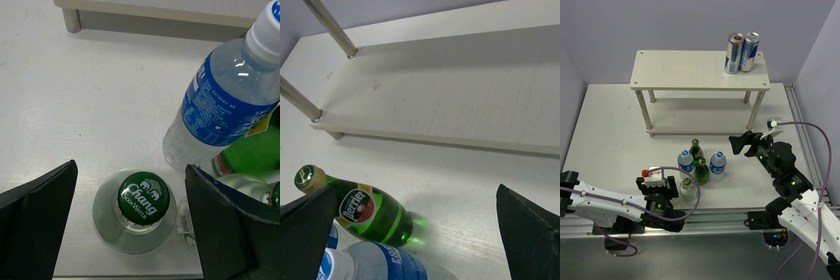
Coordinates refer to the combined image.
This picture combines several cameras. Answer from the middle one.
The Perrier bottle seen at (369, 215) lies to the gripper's left.
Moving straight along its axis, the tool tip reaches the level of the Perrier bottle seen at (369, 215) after 0.074 metres.
